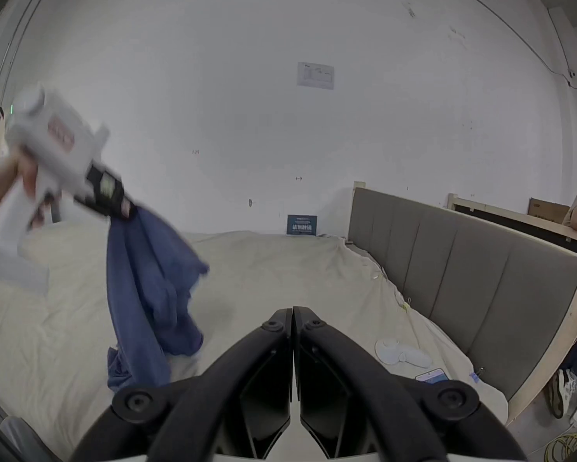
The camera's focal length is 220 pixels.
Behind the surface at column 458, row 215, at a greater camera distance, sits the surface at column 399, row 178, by 85.6 centimetres.
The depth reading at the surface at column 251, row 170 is 120.7 centimetres.
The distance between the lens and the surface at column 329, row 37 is 100.1 centimetres.
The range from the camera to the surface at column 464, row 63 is 105.3 centimetres.
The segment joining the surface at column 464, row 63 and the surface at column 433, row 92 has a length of 57.8 centimetres.
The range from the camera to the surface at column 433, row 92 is 113.5 centimetres.
